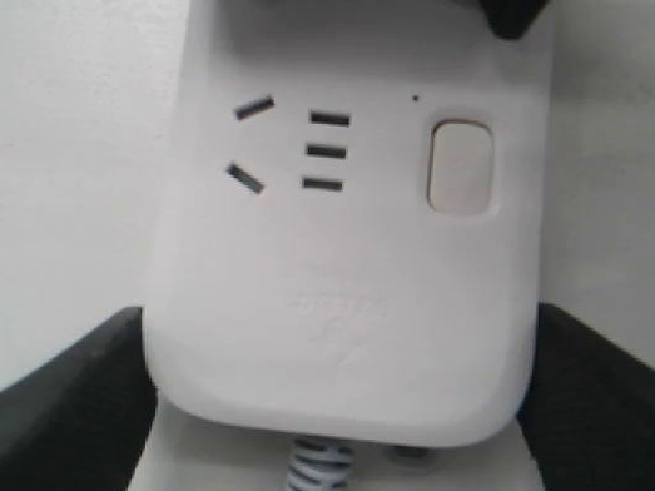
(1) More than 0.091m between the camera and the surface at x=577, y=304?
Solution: Yes.
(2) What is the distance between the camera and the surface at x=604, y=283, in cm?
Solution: 14.3cm.
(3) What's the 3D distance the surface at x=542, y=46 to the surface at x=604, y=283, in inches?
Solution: 2.4in.
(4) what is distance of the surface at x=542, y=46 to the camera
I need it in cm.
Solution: 11.2cm.
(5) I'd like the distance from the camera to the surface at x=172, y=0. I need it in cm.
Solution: 15.1cm.
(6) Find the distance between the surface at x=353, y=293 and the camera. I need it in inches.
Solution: 4.2in.
